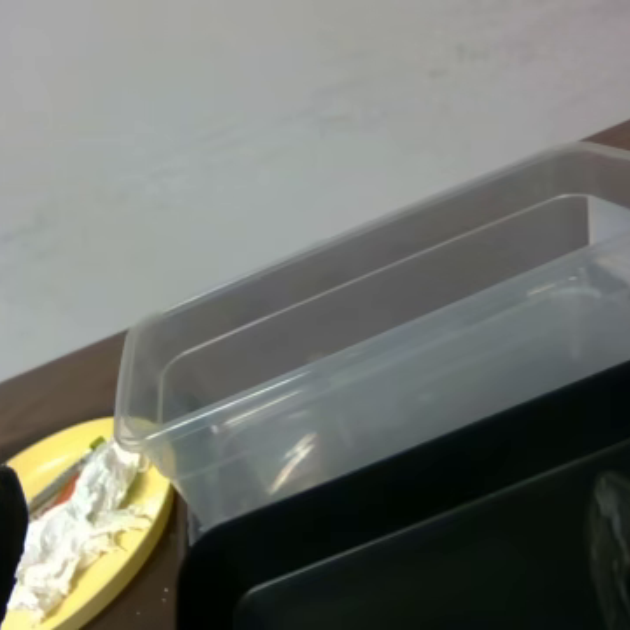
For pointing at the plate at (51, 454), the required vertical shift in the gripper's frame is down.
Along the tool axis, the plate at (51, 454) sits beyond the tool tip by 27.9 cm.
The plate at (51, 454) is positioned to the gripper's left.
